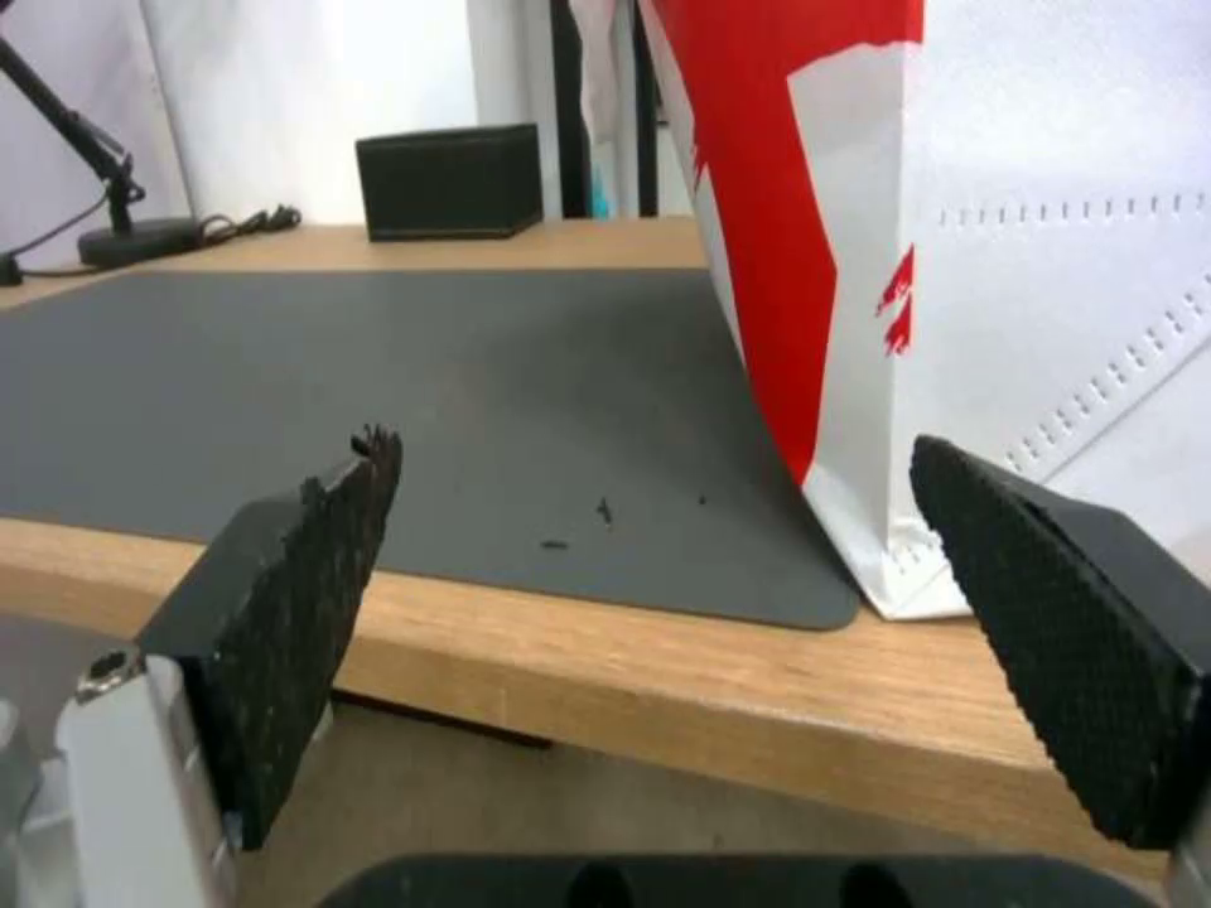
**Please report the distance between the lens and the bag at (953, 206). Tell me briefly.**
Maybe 20.1 cm.

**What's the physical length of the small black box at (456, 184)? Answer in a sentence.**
It's 23.0 cm long.

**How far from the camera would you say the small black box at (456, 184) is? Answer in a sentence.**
It's roughly 75.4 cm from the lens.

